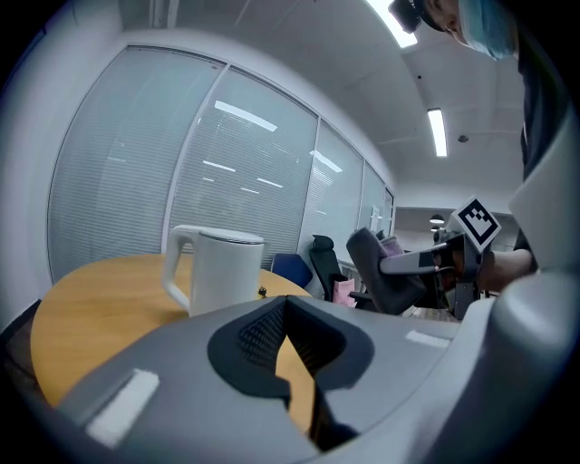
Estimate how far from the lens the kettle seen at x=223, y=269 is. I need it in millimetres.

225

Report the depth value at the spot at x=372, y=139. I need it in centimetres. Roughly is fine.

215

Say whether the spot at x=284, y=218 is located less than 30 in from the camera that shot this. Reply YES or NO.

NO

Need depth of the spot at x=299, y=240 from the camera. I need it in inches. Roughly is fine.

53

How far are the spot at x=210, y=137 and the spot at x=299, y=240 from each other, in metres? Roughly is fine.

1.16

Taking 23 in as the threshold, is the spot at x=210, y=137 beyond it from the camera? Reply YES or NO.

YES

